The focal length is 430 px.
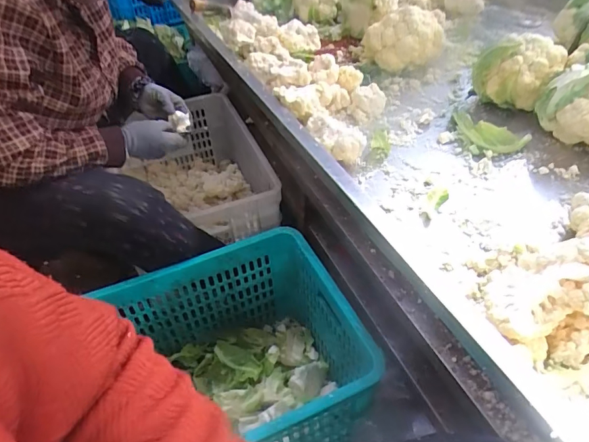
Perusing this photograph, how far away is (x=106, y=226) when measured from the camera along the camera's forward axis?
665 millimetres

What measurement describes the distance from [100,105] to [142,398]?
2.149 ft

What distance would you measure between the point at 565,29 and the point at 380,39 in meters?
0.506

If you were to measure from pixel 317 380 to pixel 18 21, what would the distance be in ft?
2.522

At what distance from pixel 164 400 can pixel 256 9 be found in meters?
1.131

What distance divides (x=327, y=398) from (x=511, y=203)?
445 millimetres

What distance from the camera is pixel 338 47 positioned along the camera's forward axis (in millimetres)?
1164

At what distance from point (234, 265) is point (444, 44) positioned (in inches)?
30.00

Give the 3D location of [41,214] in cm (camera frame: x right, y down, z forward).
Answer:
(-37.7, -1.0, 66.3)

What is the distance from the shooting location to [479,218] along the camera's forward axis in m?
0.685

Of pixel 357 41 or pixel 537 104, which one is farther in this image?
pixel 357 41

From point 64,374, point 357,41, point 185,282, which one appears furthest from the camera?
point 357,41

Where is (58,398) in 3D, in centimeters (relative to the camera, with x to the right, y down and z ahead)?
(-13.1, 9.9, 24.5)

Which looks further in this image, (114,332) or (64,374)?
(114,332)

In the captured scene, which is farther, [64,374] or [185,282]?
[185,282]

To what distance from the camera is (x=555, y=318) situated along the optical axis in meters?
0.475

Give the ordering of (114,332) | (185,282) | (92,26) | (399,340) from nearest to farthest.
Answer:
(114,332), (399,340), (185,282), (92,26)

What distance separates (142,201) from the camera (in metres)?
0.686

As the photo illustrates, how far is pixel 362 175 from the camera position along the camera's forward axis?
29.90 inches

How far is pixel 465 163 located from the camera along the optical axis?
79.7 centimetres

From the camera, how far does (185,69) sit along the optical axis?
1.358 metres

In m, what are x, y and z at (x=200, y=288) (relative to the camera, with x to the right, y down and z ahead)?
(-0.174, 0.125, 0.807)

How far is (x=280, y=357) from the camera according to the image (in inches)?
34.04
